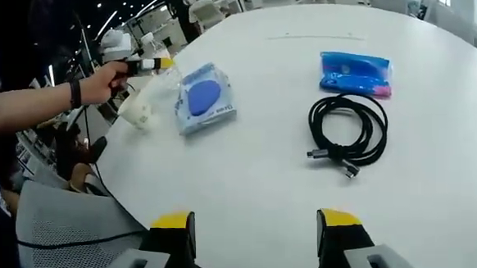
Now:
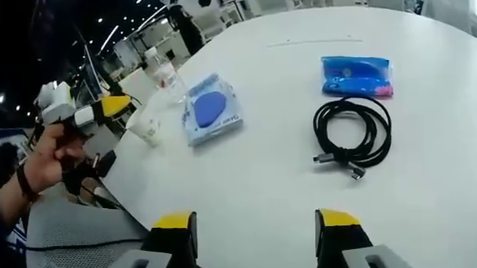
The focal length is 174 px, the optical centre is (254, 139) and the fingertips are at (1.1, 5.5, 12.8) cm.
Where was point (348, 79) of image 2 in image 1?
[346, 75]
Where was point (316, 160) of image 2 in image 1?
[310, 155]
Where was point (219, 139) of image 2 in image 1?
[212, 129]
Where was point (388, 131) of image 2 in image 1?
[384, 131]
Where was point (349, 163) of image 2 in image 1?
[343, 160]
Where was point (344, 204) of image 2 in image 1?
[338, 202]
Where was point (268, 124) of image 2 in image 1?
[262, 116]
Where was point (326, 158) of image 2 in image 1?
[320, 154]
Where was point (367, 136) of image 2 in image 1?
[363, 134]
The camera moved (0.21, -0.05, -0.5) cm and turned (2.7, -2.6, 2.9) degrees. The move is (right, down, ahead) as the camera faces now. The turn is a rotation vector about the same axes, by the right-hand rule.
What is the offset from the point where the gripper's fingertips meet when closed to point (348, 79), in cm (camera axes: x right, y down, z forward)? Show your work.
Same point in image 1: (346, 75)
Lens distortion: too large to triangulate
Estimated depth ≈ 25.5 cm
Right of the camera ≈ 16.2 cm
Down from the camera ≈ -10.4 cm
Offset = (right, down, depth) - fingertips = (16.2, -10.4, 25.5) - (1.1, 5.5, 12.8) = (15.1, -15.9, 12.7) cm
If I closed now, would that point be between the fingertips? no
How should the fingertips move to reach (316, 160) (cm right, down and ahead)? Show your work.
Same point in image 1: (310, 155)
Lens distortion: small
With the camera's turn undone = (310, 155) rotated by (-2.7, 2.6, -2.9) degrees = (320, 161)
Disparity in x = 320 - 316 = 4 px, too small to triangulate
Estimated depth ≈ 18.7 cm
Right of the camera ≈ 7.0 cm
Down from the camera ≈ 2.4 cm
Offset = (right, down, depth) - fingertips = (7.0, 2.4, 18.7) - (1.1, 5.5, 12.8) = (5.9, -3.1, 5.9) cm
If I closed now, would that point be between the fingertips? no
